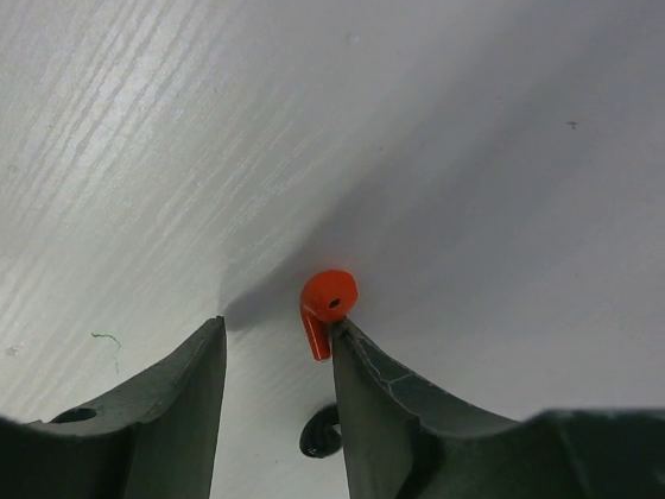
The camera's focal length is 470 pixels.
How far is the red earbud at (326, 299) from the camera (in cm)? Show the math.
Physical size: about 2.4 cm
Endpoints: (308, 339), (340, 271)
Size in the image = sqrt((340 - 308)^2 + (339 - 271)^2) = 75 px
Distance = focal length * physical size / size in the image = 470 * 2.4 / 75 = 15.0 cm
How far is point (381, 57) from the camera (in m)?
0.118
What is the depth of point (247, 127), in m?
0.128
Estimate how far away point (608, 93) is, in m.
0.116
